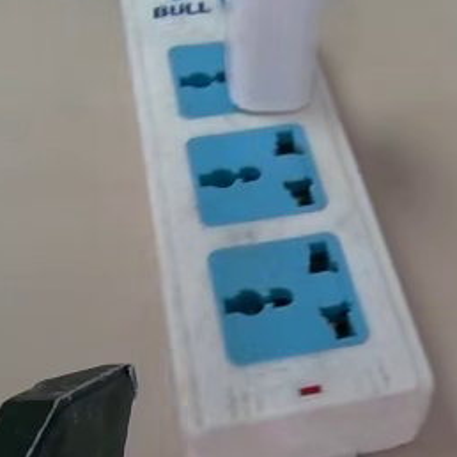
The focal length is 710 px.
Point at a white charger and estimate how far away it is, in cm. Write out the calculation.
Location: (271, 0)
Edges: (227, 2), (317, 5)
Size in the image = √((317 - 227)² + (5 - 2)²) = 90 px
Real size ≈ 2.4 cm
Distance = focal length · real size / size in the image = 710 · 2.4 / 90 = 18.9 cm
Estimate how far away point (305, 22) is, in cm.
18.7
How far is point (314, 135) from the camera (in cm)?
20.5
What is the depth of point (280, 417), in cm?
15.6
